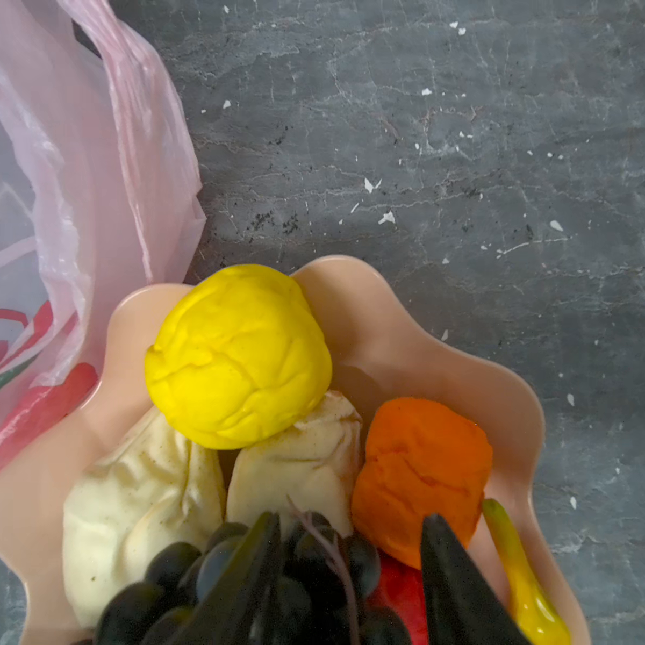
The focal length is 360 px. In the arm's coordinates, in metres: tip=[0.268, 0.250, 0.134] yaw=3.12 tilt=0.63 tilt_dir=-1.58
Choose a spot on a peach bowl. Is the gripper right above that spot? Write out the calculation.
Peach bowl: at (391, 361)
Where the gripper would land: (350, 467)
Offset right in the image ≈ 0.021 m
Offset up in the image ≈ 0.046 m
Image right, in the arm's axes = (cos(yaw), sin(yaw)) = (cos(3.12), sin(3.12)) = (-1.000, 0.022)
Image up, in the arm's axes = (-sin(yaw), cos(yaw)) = (-0.022, -1.000)
Move = offset right × image right + offset up × image up = 0.021 × (-1.000, 0.022) + 0.046 × (-0.022, -1.000) = (-0.022, -0.046) m
New position = tip + move = (0.268, 0.250) + (-0.022, -0.046) = (0.246, 0.204) m
Length of the move = √((-0.022)² + (-0.046)²) = 0.051 m
Lined up (within 0.02 m)? 0.051 ≥ 0.02, so no
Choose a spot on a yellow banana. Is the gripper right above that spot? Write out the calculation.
Yellow banana: at (537, 619)
Where the gripper would land: (350, 467)
Offset right in the image ≈ 0.069 m
Offset up in the image ≈ -0.045 m
Image right, in the arm's axes = (cos(yaw), sin(yaw)) = (cos(3.12), sin(3.12)) = (-1.000, 0.022)
Image up, in the arm's axes = (-sin(yaw), cos(yaw)) = (-0.022, -1.000)
Move = offset right × image right + offset up × image up = 0.069 × (-1.000, 0.022) + (-0.045) × (-0.022, -1.000) = (-0.068, 0.047) m
New position = tip + move = (0.268, 0.250) + (-0.068, 0.047) = (0.200, 0.297) m
Length of the move = √((-0.068)² + 0.047²) = 0.083 m
Lined up (within 0.02 m)? 0.083 ≥ 0.02, so no
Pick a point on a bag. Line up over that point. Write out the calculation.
Bag: at (57, 142)
Where the gripper would land: (350, 467)
Offset right in the image ≈ -0.112 m
Offset up in the image ≈ 0.123 m
Image right, in the arm's axes = (cos(yaw), sin(yaw)) = (cos(3.12), sin(3.12)) = (-1.000, 0.022)
Image up, in the arm's axes = (-sin(yaw), cos(yaw)) = (-0.022, -1.000)
Move = offset right × image right + offset up × image up = -0.112 × (-1.000, 0.022) + 0.123 × (-0.022, -1.000) = (0.109, -0.125) m
New position = tip + move = (0.268, 0.250) + (0.109, -0.125) = (0.377, 0.125) m
Length of the move = √(0.109² + (-0.125)²) = 0.166 m
Lined up before moving (within 0.02 m)? 0.166 ≥ 0.02, so no
